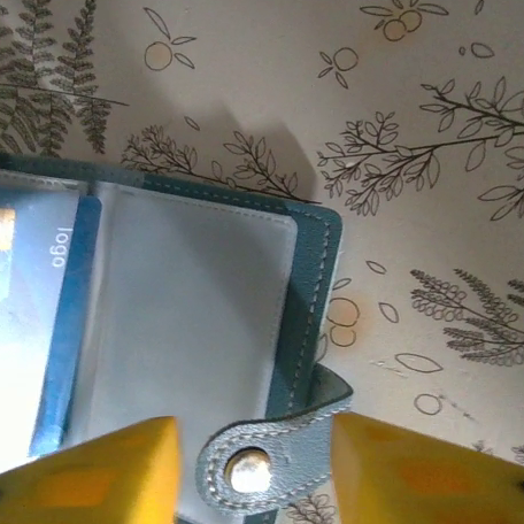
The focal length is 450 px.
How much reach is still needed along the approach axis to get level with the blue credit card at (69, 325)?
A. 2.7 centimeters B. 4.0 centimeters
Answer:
B
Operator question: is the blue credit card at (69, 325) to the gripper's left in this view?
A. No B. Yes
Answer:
B
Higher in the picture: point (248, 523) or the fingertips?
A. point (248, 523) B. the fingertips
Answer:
B
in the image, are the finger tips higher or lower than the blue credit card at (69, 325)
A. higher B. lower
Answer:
B
